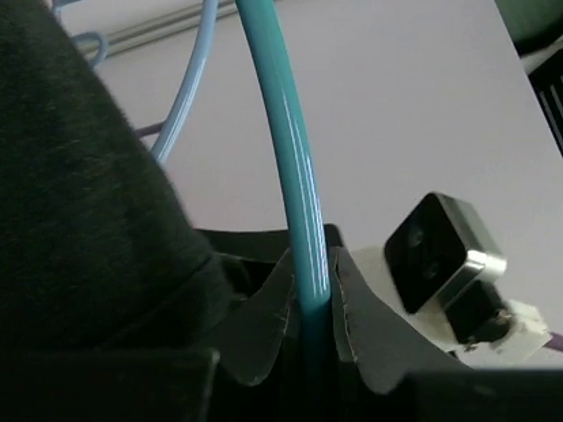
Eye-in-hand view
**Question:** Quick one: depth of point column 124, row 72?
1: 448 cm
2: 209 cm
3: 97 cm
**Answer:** 3: 97 cm

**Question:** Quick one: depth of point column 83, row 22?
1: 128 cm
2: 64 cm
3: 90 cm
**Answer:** 3: 90 cm

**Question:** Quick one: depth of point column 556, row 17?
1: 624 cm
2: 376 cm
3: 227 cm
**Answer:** 3: 227 cm

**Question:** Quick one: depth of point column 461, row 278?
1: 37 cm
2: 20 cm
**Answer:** 2: 20 cm

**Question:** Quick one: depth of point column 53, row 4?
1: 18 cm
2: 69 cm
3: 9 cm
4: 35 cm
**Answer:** 4: 35 cm

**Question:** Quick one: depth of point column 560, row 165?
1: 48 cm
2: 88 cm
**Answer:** 2: 88 cm

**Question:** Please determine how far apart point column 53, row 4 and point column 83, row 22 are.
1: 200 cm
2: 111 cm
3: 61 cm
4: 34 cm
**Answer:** 3: 61 cm

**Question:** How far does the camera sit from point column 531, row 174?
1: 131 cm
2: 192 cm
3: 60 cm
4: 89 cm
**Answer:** 4: 89 cm

